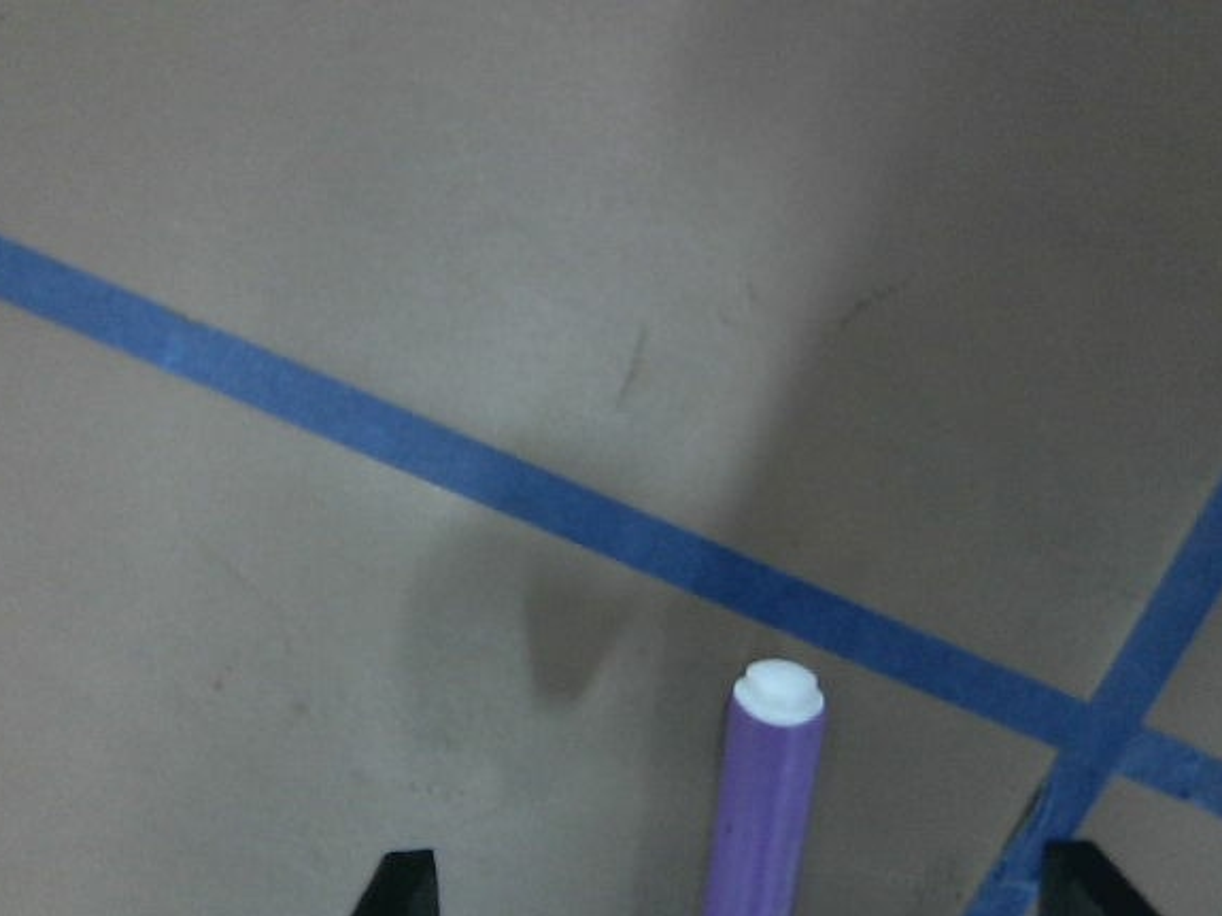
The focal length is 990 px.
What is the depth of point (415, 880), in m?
0.134
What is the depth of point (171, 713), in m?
0.182
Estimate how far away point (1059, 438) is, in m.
0.160
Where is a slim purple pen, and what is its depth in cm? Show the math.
Pixel: (761, 851)
Opposite edges: (713, 836), (801, 847)
Apparent span = √((801 - 713)² + (847 - 836)²) = 89 px
Actual span ≈ 1.6 cm
Distance = focal length × actual span / apparent span = 990 × 1.6 / 89 = 17.8 cm
